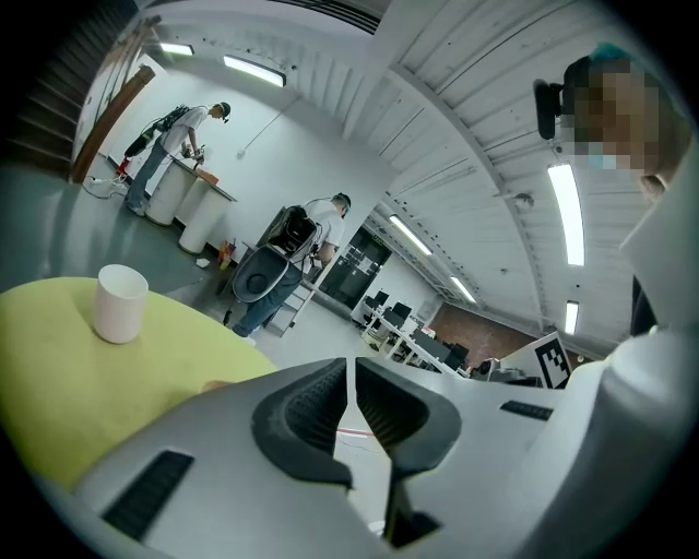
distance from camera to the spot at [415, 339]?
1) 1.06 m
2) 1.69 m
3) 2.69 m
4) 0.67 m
3
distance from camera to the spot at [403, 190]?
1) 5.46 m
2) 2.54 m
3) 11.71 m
2
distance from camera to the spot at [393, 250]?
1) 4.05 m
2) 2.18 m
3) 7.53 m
1
